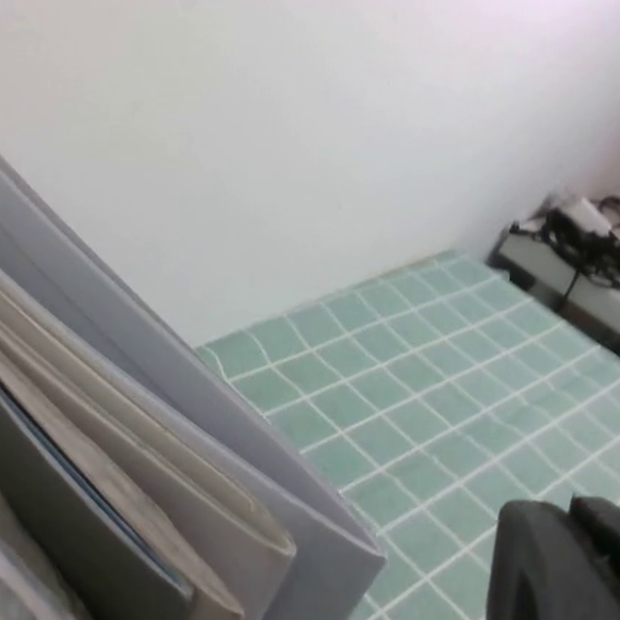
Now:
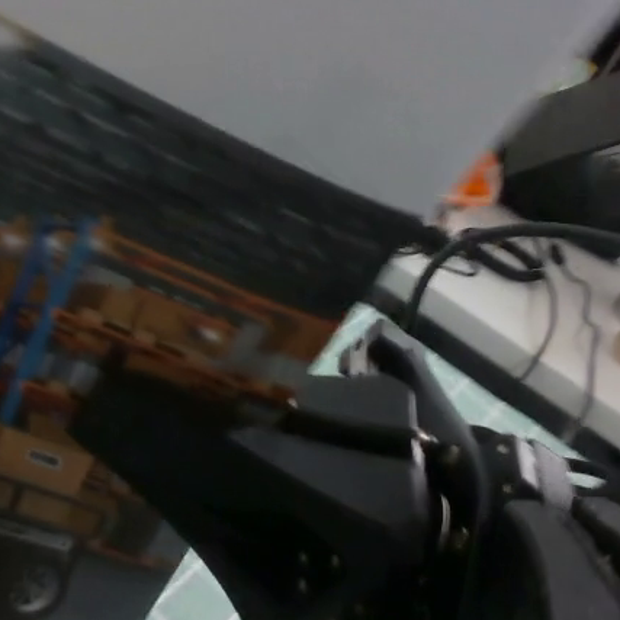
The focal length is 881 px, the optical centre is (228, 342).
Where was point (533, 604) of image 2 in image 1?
on the gripper
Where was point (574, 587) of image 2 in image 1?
on the gripper
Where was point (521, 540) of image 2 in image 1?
on the gripper
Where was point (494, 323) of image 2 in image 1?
out of view
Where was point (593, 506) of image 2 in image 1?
on the gripper
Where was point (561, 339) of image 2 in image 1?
out of view
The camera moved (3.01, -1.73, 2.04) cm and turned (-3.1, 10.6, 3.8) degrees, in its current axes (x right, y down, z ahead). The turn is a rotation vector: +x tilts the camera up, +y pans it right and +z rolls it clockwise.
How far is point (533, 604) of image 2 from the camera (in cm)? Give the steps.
Match in image 1: it moves with the camera, so can't triangulate
Depth: about 9.2 cm
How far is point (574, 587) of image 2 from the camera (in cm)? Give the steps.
Match in image 1: it moves with the camera, so can't triangulate
Depth: about 8.9 cm
